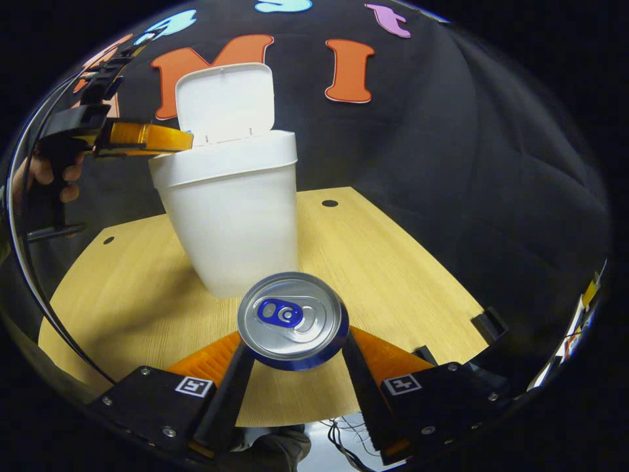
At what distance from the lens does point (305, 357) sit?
0.325 ft

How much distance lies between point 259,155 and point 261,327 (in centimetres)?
20.5

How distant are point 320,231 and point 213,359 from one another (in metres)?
0.452

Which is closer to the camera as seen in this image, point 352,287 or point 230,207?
point 230,207

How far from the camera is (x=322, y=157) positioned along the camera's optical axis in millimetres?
671

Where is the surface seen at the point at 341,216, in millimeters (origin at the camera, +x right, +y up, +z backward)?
(76, 62, -593)

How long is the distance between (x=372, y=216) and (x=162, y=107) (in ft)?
2.380

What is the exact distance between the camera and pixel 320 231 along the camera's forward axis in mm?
530

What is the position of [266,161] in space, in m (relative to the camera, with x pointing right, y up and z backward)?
(-0.055, 0.101, -0.231)

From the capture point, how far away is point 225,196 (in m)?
0.238

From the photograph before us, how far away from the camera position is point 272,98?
0.317 meters

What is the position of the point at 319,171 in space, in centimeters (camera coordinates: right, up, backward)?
(2.1, 25.9, -71.3)

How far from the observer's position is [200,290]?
1.150 feet

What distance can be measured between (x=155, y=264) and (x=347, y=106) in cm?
75.0

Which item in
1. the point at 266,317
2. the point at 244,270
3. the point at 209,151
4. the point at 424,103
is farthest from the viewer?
the point at 424,103

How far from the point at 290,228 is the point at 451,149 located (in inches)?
25.99

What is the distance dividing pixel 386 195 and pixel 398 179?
0.303 ft

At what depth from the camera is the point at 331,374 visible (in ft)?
0.727

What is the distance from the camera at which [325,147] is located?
25.45 inches

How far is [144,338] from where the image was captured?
229mm

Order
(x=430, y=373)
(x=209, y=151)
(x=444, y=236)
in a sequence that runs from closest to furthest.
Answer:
(x=430, y=373), (x=209, y=151), (x=444, y=236)

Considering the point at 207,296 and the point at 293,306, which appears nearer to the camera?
the point at 293,306

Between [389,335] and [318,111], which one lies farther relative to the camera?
[318,111]
